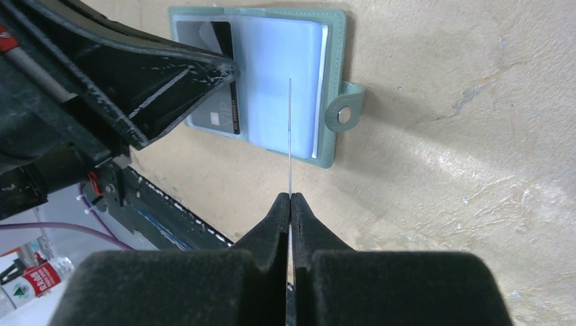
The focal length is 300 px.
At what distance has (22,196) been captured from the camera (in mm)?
366

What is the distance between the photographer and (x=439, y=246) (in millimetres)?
201

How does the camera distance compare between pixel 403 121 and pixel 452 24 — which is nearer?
pixel 452 24

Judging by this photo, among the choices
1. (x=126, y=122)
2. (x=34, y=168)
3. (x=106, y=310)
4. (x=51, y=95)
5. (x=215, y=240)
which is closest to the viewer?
(x=106, y=310)

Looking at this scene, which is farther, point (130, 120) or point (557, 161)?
point (130, 120)

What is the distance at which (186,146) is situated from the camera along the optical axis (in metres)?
0.312

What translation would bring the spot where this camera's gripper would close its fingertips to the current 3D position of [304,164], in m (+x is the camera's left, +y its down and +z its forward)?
(-0.011, -0.018, 0.087)

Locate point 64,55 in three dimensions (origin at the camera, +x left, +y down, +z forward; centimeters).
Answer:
(11.0, -5.4, 14.0)

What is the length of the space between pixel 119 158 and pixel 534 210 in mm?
237

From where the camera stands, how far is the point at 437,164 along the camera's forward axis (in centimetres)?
18.1

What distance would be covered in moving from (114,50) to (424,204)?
0.682 ft

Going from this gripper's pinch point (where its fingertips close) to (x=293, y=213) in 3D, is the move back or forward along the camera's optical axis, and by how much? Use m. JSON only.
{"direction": "back", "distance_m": 0.038}

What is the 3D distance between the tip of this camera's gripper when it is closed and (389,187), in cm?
8.7

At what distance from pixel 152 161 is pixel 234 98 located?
19.0 cm

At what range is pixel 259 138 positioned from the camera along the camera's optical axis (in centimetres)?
23.6

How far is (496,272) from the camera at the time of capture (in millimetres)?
187

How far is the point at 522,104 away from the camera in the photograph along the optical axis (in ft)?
0.481

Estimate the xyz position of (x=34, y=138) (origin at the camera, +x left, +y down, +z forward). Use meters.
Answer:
(0.141, -0.016, 0.159)

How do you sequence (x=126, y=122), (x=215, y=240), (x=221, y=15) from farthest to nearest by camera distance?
(x=215, y=240) > (x=221, y=15) > (x=126, y=122)

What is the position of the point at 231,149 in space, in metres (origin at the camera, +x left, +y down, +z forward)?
(0.058, -0.018, 0.276)

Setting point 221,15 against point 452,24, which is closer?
point 452,24

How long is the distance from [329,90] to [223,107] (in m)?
0.093

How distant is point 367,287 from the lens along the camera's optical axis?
0.032m

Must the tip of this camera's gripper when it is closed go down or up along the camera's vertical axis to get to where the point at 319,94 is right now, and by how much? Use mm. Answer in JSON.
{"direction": "up", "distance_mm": 63}

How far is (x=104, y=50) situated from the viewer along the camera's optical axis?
0.513 ft

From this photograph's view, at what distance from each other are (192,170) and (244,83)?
14.4cm

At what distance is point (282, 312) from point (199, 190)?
0.283 m
